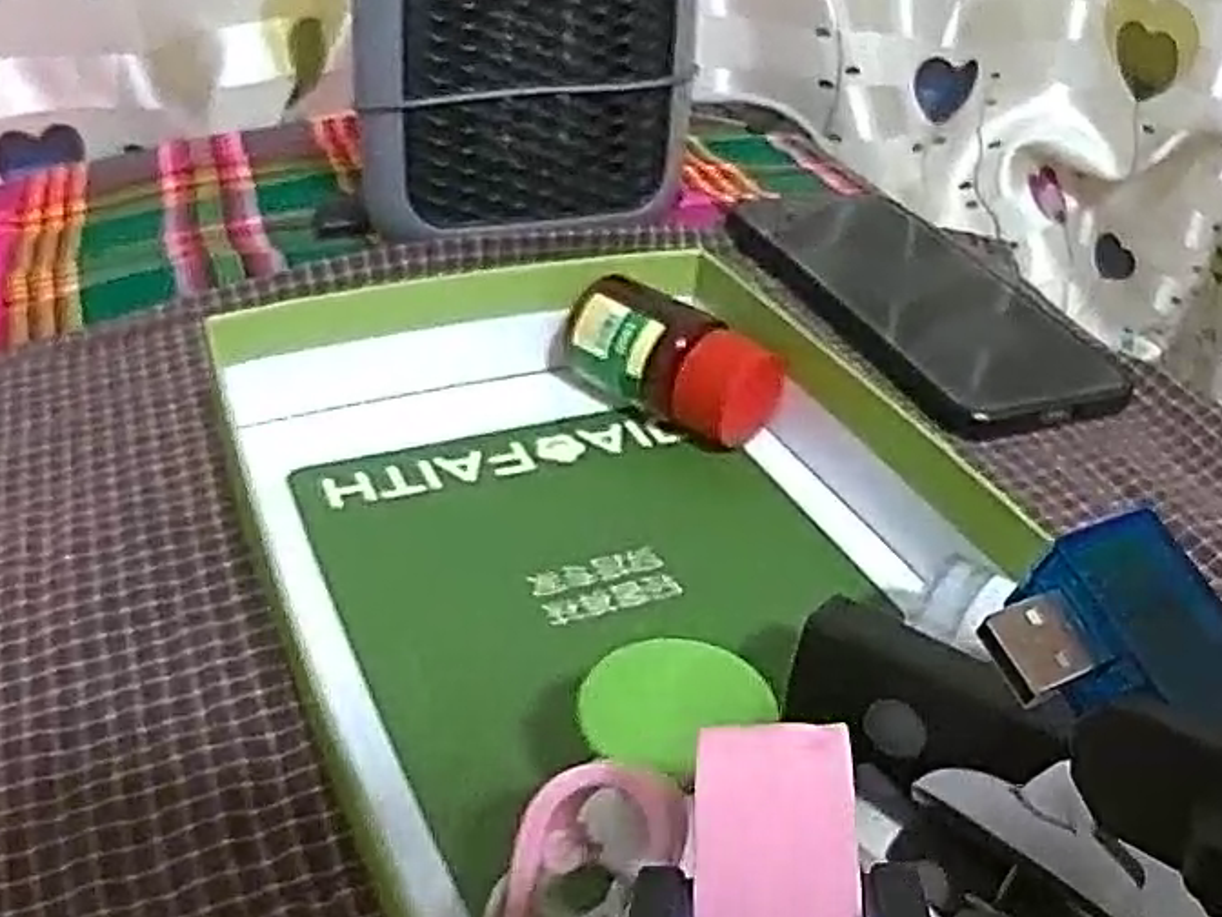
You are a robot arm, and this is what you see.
Question: With y measured upward from the image's bottom edge, is the y of the phone at x=926, y=322 less than the y of the grey fan at x=522, y=75?
Answer: Yes.

Question: With x increasing to the right across the image, is the x-coordinate of the phone at x=926, y=322 greater than that of the grey fan at x=522, y=75?
Answer: Yes.

Question: Reading the image line by line, starting at the top like a page of text, which of the small bottle at x=681, y=357 or the grey fan at x=522, y=75 comes earlier?
Answer: The grey fan.

Question: Sweeping sideways from the photo's centre, which direction gets you to the open green box at x=335, y=628 before you hit the edge, right or left?
Answer: Left.

Question: If the goal is to get the open green box at x=335, y=628 farther from the photo's vertical midline, should I tap its left or right side?
Answer: Right.

Question: To slide the phone at x=926, y=322 away from the centre of the photo, which side of it should you push on, left or right?
Answer: Left.

